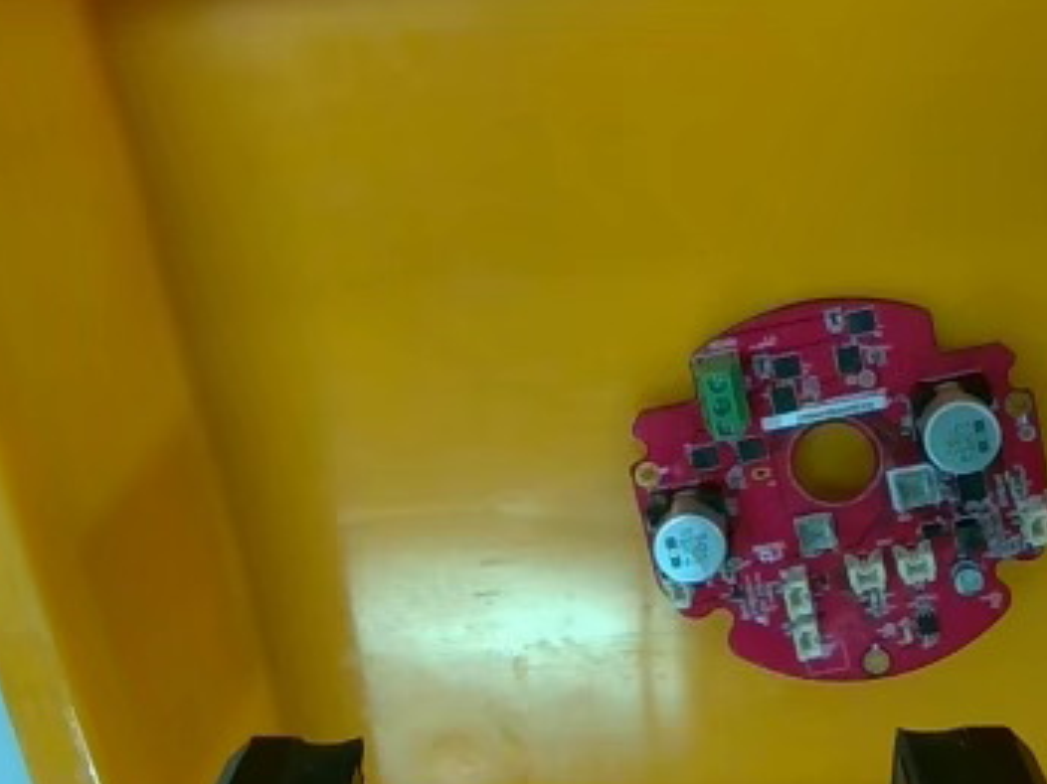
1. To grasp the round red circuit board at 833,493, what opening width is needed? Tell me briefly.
Probably around 89 millimeters.
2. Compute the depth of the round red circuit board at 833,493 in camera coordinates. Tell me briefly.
Looks like 268 millimeters.
